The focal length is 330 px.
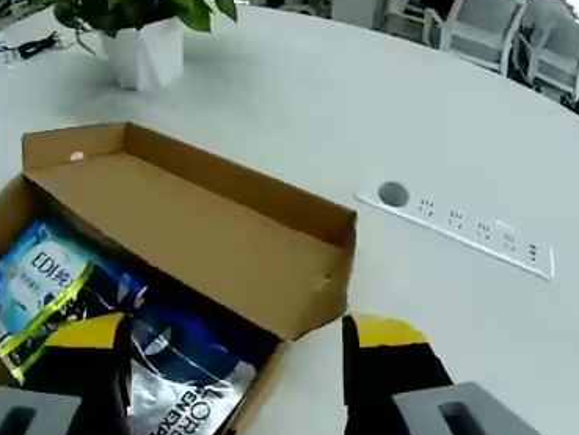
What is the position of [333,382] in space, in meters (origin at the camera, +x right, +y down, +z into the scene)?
(0.041, 0.140, 0.254)

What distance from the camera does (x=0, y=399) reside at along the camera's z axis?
0.145 ft

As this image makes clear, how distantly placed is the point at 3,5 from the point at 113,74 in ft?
18.458

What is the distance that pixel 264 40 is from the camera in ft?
2.208

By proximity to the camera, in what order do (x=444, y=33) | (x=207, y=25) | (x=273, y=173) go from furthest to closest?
(x=444, y=33) → (x=207, y=25) → (x=273, y=173)

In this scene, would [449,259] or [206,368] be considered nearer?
[206,368]

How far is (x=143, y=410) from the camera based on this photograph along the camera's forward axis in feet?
0.542

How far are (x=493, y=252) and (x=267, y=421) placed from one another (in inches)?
12.07

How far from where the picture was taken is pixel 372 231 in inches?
14.05

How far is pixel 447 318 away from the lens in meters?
0.295

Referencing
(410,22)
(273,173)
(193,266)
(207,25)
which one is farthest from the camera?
(410,22)

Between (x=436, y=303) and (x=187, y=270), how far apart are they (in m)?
0.242

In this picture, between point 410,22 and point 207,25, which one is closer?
point 207,25

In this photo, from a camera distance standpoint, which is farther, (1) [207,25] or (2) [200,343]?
(1) [207,25]

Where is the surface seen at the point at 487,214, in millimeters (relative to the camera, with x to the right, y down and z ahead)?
(263, 5, 382)

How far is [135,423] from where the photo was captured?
158 millimetres

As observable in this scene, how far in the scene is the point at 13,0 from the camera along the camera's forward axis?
9.667 ft

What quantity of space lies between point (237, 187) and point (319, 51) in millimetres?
462

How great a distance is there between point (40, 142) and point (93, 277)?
161 mm

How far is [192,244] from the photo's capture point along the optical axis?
25.2 centimetres

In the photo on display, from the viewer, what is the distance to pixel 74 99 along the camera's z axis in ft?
1.613

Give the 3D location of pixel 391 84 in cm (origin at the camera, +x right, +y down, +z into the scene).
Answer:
(20.2, -24.5, 57.3)

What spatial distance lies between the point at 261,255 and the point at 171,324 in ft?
0.309
